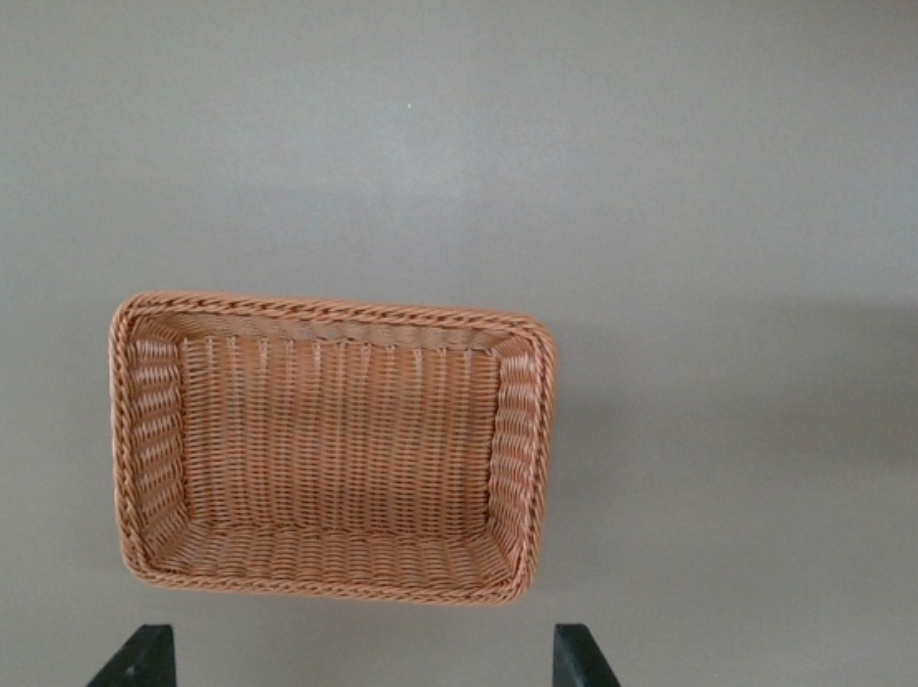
- In the real world, how wide is the brown wicker basket?
a. 33.7 centimetres
b. 24.1 centimetres
c. 12.3 centimetres
d. 17.2 centimetres
- b.
- What's the depth of the brown wicker basket in this frame?
a. 57.0 centimetres
b. 15.0 centimetres
c. 7.7 centimetres
d. 29.3 centimetres
- a.
- how long is the brown wicker basket actually, not in the image
a. 34.3 centimetres
b. 7.4 centimetres
c. 3.4 centimetres
d. 15.9 centimetres
- a.
